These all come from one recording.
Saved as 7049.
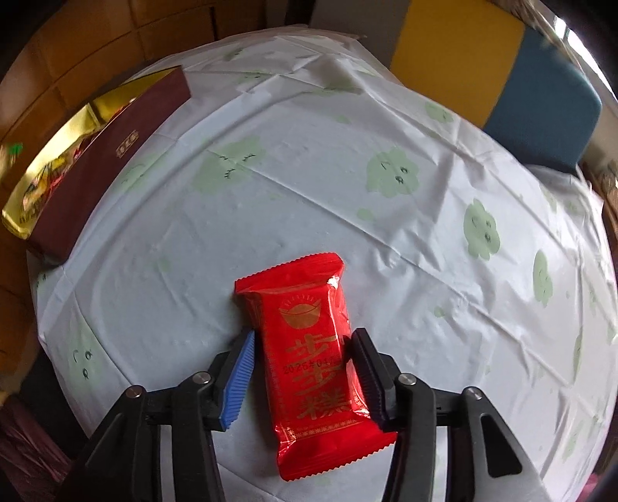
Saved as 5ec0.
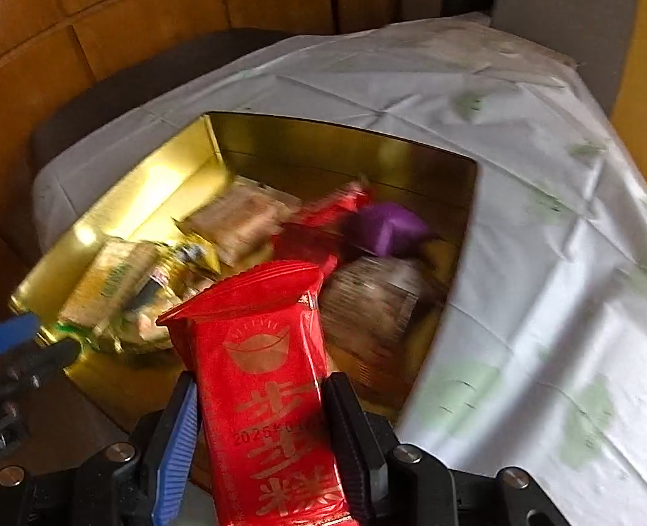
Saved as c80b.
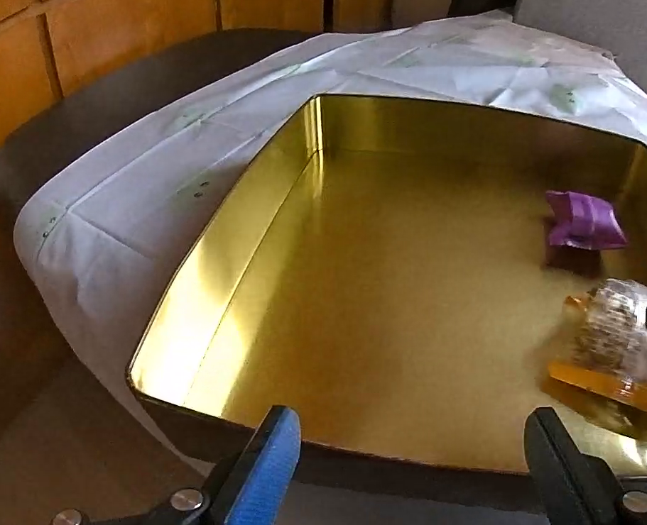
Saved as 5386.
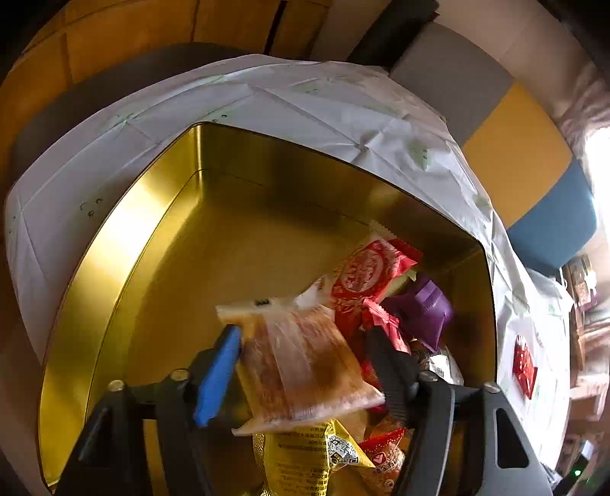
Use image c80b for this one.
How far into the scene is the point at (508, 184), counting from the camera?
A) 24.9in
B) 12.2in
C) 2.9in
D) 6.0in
B
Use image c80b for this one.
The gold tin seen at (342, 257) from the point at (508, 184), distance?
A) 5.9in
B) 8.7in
A
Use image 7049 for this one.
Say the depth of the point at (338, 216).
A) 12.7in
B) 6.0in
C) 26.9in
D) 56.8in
B
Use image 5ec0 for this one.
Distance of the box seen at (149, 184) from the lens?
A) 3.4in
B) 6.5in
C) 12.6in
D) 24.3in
C
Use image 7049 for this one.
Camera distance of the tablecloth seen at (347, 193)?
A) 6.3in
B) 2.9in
A
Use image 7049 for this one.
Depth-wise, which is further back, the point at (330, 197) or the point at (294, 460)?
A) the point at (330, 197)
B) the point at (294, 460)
A
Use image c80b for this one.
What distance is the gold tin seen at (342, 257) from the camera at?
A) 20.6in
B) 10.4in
B
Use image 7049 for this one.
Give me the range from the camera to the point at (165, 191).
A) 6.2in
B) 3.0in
A
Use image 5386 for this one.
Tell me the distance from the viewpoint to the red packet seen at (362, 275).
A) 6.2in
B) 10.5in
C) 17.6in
A
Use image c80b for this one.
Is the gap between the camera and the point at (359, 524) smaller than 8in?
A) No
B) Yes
B
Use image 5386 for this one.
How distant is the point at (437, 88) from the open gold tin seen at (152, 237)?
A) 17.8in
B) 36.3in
B
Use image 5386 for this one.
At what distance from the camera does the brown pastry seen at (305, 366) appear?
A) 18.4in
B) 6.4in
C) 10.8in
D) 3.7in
D
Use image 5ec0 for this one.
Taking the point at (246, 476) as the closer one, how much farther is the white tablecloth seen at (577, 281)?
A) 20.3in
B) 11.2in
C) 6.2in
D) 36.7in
C
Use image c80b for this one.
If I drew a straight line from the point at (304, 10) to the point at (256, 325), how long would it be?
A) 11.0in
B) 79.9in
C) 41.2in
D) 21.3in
C
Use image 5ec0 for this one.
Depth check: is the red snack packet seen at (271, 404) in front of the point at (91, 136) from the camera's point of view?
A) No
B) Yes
B
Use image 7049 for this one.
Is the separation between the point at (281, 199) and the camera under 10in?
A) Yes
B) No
A
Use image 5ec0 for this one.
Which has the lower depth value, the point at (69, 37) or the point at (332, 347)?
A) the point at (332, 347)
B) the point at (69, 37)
A
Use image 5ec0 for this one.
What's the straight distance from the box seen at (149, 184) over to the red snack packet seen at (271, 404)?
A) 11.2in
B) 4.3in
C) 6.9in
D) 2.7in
A
